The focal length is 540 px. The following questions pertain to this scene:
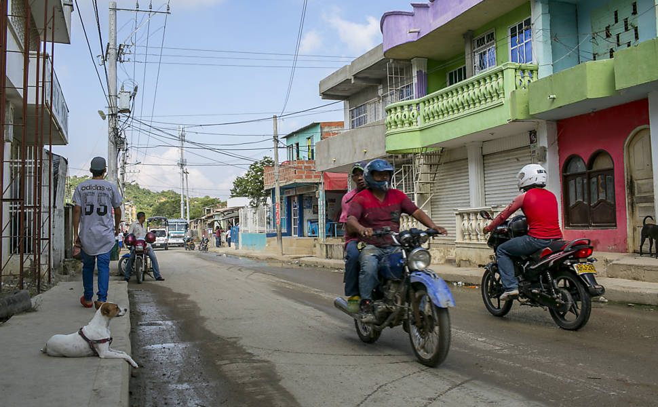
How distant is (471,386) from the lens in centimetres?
412

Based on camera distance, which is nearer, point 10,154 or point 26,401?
point 26,401

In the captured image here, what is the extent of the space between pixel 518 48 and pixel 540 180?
376 inches

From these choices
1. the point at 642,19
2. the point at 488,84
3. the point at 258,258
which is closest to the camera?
the point at 642,19

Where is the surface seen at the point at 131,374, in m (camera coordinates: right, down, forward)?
(-1.72, 1.48, 4.64)

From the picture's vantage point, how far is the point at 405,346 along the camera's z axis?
218 inches

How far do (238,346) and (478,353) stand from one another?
2.46 metres

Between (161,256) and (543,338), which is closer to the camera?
(543,338)

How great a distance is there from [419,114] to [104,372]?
1454cm

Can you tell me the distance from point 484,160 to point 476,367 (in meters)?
12.7

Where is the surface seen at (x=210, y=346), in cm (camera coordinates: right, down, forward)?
(-127, 153, 574)

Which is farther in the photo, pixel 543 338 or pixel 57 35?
pixel 57 35

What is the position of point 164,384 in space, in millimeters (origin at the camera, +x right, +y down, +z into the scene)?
(-1366, 1501, 4445)

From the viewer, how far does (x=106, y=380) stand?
3896 millimetres

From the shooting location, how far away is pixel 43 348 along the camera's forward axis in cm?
468

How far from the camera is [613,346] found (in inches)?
211

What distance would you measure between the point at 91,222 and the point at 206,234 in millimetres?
58990

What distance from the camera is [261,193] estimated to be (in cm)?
4178

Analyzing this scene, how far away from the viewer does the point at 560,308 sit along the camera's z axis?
20.2 ft

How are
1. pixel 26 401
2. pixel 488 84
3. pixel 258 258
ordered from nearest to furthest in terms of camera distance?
pixel 26 401 → pixel 488 84 → pixel 258 258

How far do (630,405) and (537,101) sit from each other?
10016 millimetres

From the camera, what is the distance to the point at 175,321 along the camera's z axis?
24.0 feet

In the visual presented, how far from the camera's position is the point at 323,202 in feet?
97.3
